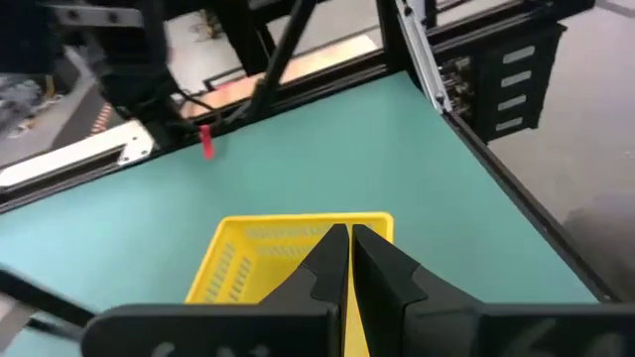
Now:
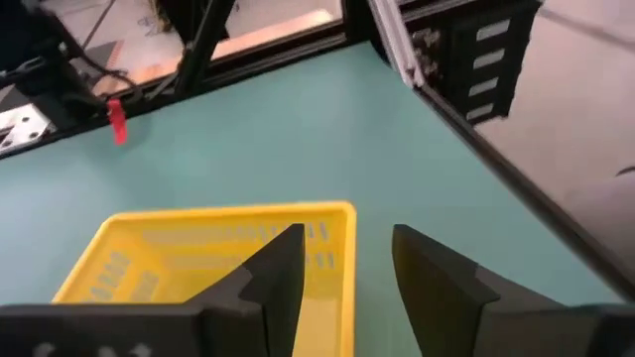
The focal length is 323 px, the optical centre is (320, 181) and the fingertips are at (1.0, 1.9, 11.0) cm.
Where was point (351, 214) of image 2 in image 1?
[390, 221]
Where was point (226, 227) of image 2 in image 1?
[303, 227]
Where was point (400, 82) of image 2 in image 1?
[432, 109]
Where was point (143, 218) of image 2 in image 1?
[248, 221]
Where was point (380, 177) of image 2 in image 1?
[413, 189]
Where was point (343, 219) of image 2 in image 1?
[384, 225]
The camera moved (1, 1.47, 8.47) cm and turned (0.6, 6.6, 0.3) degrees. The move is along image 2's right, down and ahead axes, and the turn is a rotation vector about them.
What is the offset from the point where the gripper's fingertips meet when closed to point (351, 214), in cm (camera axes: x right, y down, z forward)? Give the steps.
In image 1: (390, 221)
Lens distortion: small
Without the rotation = (390, 221) rotated by (-0.6, -6.6, -0.3) degrees = (352, 223)
Shift in y = 223 - 214 = 9 px, too small to triangulate
Depth by eye ~ 15.5 cm
Right of the camera = (x - centre x) * depth / focal length = (351 - 320) * 15.5 / 323 = 1.5 cm
Down from the camera = (y - centre y) * depth / focal length = (214 - 181) * 15.5 / 323 = 1.6 cm
From the fingertips = (right, down, depth) - fingertips = (1.5, 1.6, 15.5) - (1.0, 1.9, 11.0) = (0.5, -0.3, 4.5) cm
Between the fingers? no
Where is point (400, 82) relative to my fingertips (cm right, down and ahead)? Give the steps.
In image 1: (432, 109)
Lens distortion: small
Without the rotation = (432, 109) rotated by (-0.6, -6.6, -0.3) degrees = (391, 114)
Shift in y = 114 - 82 = 32 px
Pixels from centre = 114 - 181 = -67 px
Depth = (focal length * move down - pixels from centre * move ahead) / shift = (323 * 1.47 - (-67) * 8.47) / 32 = (474.81 - (-567.49)) / 32 = 1042.3 / 32 = 32.6 cm
Right of the camera = (x - centre x) * depth / focal length = (400 - 320) * 32.6 / 323 = 8.1 cm
Down from the camera = (y - centre y) * depth / focal length = (82 - 181) * 32.6 / 323 = -10.0 cm
From the fingertips = (right, down, depth) - fingertips = (8.1, -10.0, 32.6) - (1.0, 1.9, 11.0) = (7.1, -11.9, 21.6) cm
Between the fingers? no
